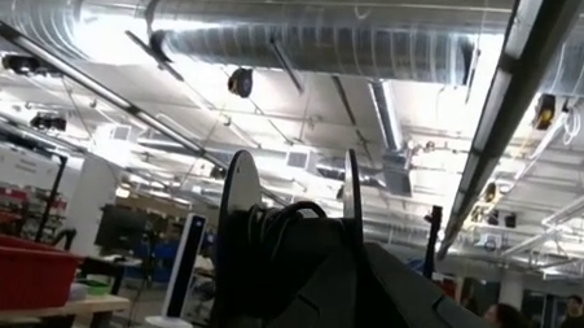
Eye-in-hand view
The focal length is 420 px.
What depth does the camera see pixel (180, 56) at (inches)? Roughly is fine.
132

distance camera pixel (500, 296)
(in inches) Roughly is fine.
209

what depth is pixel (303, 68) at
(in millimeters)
3054

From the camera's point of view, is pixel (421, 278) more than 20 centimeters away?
No.

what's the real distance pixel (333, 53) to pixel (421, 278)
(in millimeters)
2844

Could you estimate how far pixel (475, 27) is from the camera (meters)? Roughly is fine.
2.38

